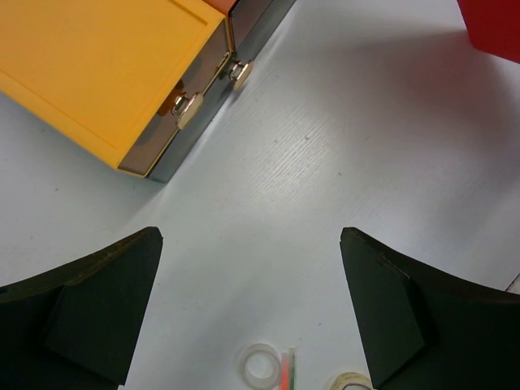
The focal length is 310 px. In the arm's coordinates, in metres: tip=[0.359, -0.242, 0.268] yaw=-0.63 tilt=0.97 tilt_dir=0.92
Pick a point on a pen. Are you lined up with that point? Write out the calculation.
Pen: pixel (287, 370)
Going straight down, the gripper lands at: (251, 223)
Offset right in the picture ~ 0.046 m
Offset up in the picture ~ -0.188 m
Picture right, in the arm's axes = (cos(yaw), sin(yaw)) = (cos(-0.63), sin(-0.63)) = (0.808, -0.589)
Picture up, in the arm's axes = (-sin(yaw), cos(yaw)) = (0.589, 0.808)
Move = offset right * picture right + offset up * picture up = 0.046 * (0.808, -0.589) + (-0.188) * (0.589, 0.808) = (-0.074, -0.179) m
Goal = tip + move = (0.359, -0.242) + (-0.074, -0.179) = (0.285, -0.421) m
Distance to move = sqrt((-0.074)**2 + (-0.179)**2) = 0.194 m
Lined up (within 0.02 m)? 0.194 >= 0.02, so no
